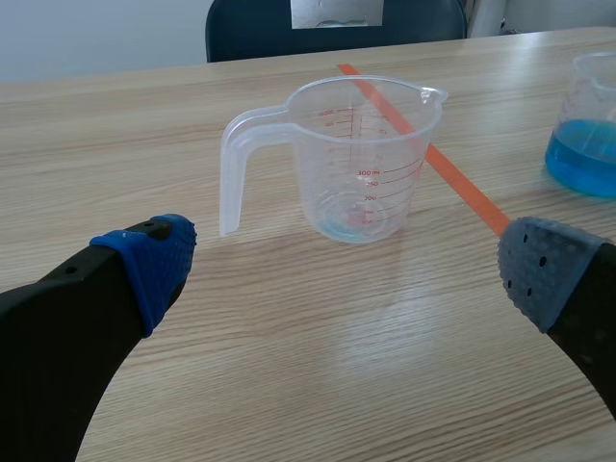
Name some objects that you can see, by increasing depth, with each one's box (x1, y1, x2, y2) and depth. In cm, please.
1. clear plastic measuring cup: [220, 76, 447, 244], 21.6 cm
2. clear plastic measuring cup: [546, 52, 616, 197], 28.4 cm
3. orange tape strip: [339, 64, 510, 237], 29.3 cm
4. dark blue chair: [206, 0, 467, 62], 59.3 cm

